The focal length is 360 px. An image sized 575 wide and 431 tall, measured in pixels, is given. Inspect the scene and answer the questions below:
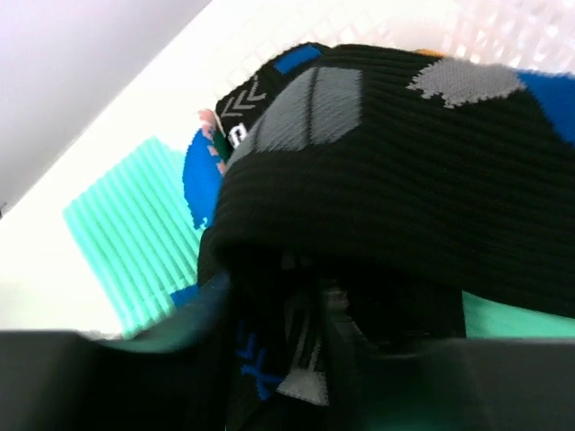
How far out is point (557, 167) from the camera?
11.4 centimetres

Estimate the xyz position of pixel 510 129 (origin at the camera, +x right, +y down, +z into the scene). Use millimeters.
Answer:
(71, -28, 114)

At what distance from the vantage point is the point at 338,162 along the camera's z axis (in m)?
0.10

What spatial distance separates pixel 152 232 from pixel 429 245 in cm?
12.0

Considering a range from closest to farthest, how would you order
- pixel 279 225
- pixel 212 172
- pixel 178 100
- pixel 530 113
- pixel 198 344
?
pixel 198 344, pixel 279 225, pixel 530 113, pixel 212 172, pixel 178 100

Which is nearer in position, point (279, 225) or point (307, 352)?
point (279, 225)

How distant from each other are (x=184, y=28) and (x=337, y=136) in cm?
31.4

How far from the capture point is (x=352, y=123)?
0.10m

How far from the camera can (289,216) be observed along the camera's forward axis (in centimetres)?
9.5

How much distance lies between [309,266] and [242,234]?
1.52 inches

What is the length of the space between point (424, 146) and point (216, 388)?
3.56 inches

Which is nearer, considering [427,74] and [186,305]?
[186,305]

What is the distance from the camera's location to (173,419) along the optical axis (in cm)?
6.5

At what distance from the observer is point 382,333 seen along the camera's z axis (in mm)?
78

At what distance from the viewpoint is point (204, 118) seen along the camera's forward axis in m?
0.18

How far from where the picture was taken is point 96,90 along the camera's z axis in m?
0.41

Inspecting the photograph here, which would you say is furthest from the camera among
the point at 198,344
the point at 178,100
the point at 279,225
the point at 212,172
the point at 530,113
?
the point at 178,100

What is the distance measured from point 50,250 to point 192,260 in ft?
0.87

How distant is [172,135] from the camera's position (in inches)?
7.57

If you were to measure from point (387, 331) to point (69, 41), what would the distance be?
0.43 m

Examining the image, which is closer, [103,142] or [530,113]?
[530,113]

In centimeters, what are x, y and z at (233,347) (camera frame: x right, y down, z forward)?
(-1.8, 4.3, 11.7)

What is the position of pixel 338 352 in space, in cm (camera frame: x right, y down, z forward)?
(1.3, 3.5, 9.1)
